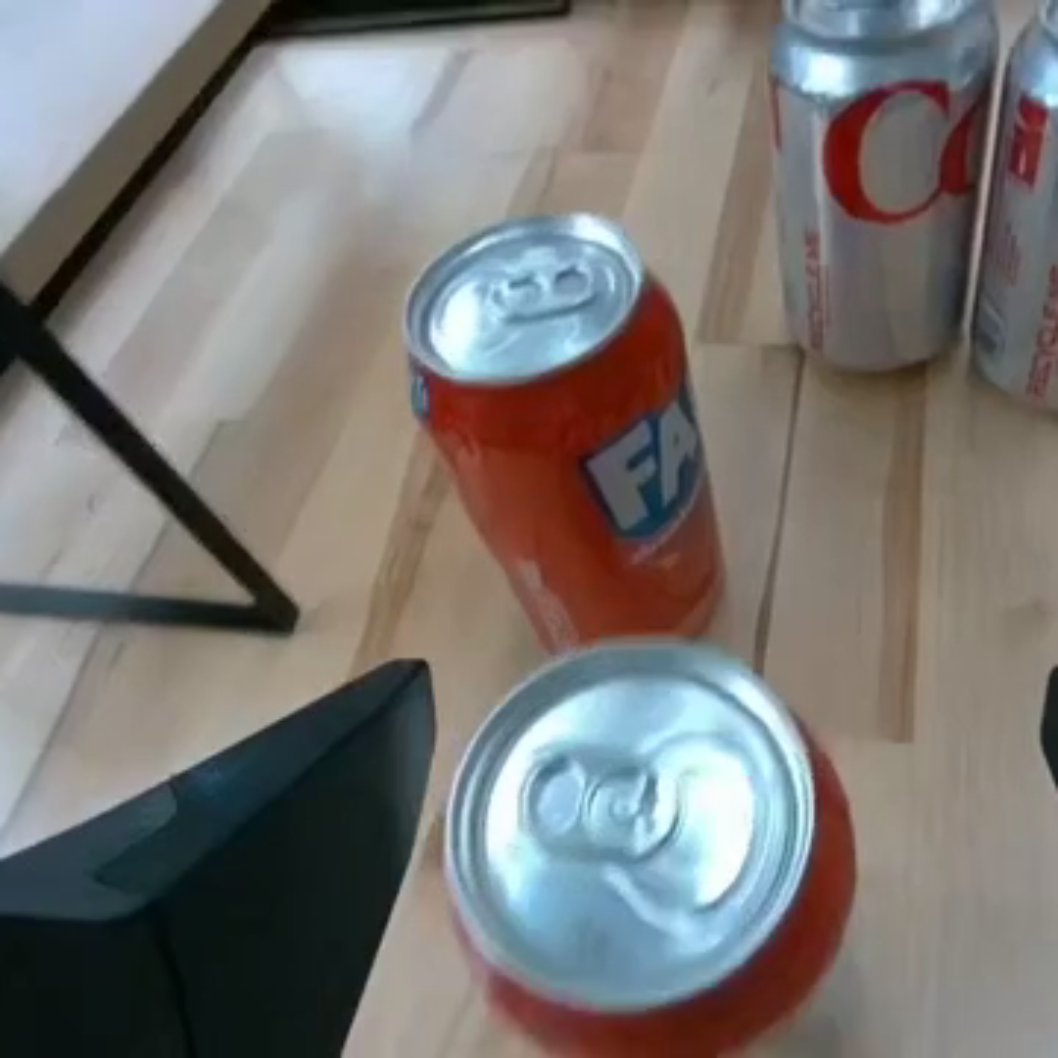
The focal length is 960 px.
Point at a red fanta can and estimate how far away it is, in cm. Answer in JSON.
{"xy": [633, 839], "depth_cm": 13.5}
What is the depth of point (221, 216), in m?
0.474
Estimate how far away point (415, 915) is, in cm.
25.7
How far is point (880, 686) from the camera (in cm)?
27.2
